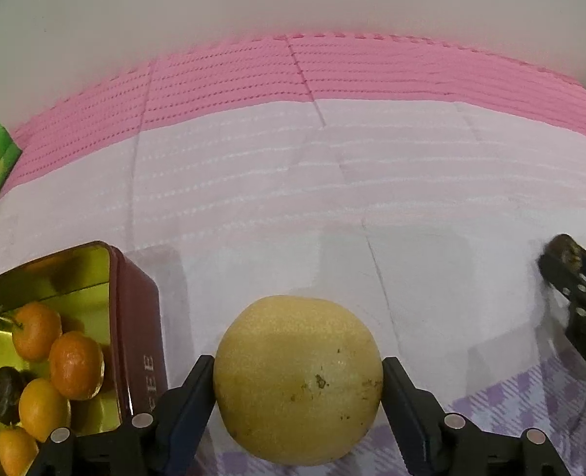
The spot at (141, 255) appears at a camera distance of 6.7 inches.
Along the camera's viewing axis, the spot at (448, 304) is 6.0 inches out.
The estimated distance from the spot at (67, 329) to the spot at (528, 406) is 11.7 inches.
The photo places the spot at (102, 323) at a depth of 5.9 inches.
